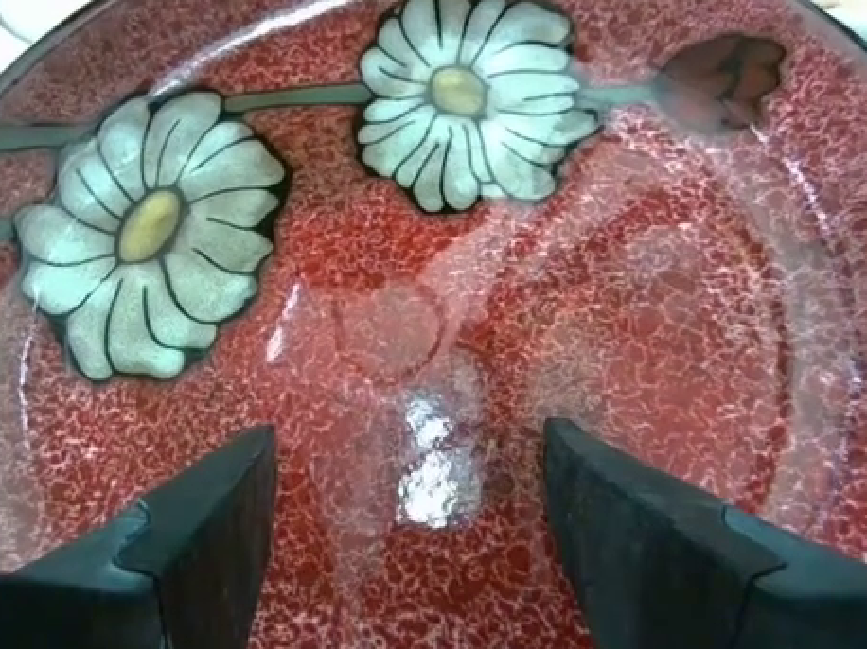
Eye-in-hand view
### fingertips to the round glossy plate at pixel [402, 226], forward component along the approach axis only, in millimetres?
around 37 mm

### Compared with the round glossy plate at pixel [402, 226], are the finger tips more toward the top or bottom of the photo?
bottom

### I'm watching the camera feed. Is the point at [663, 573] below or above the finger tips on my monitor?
below

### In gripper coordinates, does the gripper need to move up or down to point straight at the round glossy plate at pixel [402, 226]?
up

